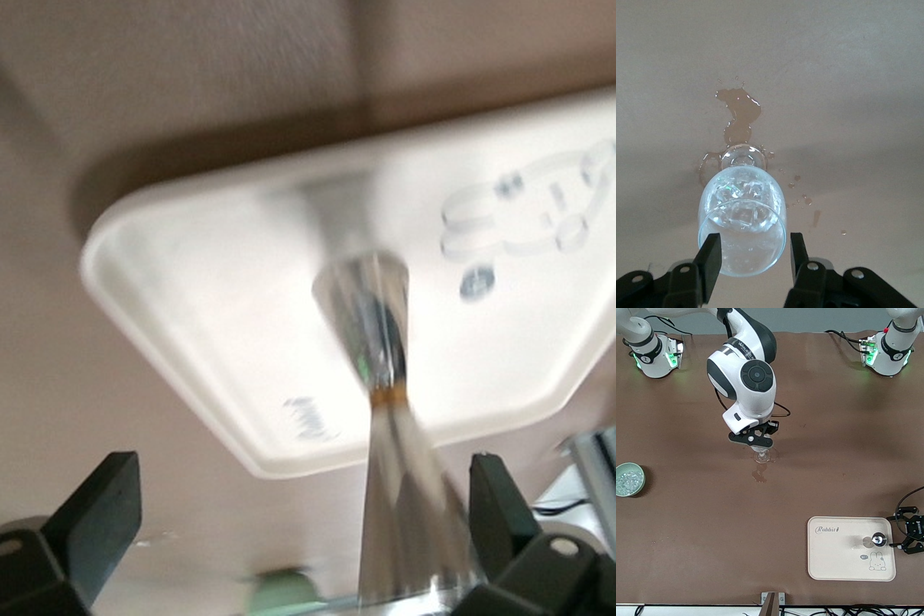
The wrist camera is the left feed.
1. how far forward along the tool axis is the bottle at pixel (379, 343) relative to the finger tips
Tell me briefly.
I'd say 4.7 cm.
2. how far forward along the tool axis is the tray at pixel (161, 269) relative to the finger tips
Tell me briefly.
I'd say 3.9 cm.
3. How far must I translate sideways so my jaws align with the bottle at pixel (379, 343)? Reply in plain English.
Roughly 2.5 cm to the right for the bottle at pixel (379, 343).
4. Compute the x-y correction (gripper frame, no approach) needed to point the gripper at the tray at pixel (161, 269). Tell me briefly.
Adjust 5.3 cm to the left and 6.1 cm up.
